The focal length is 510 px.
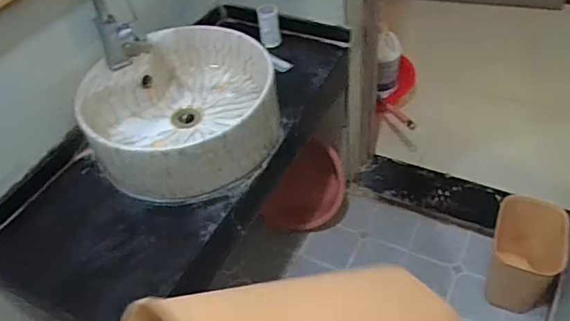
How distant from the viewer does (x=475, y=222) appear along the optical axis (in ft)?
5.306

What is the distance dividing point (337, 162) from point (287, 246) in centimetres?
32.0

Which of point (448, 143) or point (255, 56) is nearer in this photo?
point (255, 56)

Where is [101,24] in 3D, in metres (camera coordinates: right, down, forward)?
(-0.374, -0.278, 1.033)

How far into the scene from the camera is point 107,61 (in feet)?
3.524

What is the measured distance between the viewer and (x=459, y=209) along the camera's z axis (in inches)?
65.65

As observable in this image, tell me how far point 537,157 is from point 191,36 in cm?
139.1

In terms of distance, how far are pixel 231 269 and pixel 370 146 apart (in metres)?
0.646

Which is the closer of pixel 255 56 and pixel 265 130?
pixel 265 130

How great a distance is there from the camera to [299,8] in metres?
1.322

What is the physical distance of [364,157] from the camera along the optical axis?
179.9 cm

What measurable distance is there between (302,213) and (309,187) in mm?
91

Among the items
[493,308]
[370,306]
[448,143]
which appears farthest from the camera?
[448,143]

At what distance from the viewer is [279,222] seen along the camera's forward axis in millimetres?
1634

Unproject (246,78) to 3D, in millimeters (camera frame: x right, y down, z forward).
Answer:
(-90, -190, 1163)

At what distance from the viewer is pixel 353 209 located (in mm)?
1676

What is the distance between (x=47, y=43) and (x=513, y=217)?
1218 mm

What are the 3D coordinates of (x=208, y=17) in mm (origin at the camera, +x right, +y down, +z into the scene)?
(-219, -408, 1439)

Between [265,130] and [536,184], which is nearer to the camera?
[265,130]

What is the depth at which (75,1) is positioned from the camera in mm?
1000

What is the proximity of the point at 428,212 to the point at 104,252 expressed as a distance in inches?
43.52

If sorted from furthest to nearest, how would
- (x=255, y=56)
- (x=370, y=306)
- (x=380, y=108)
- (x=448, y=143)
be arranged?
(x=448, y=143) → (x=380, y=108) → (x=255, y=56) → (x=370, y=306)

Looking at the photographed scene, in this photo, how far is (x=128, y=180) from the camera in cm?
100.4
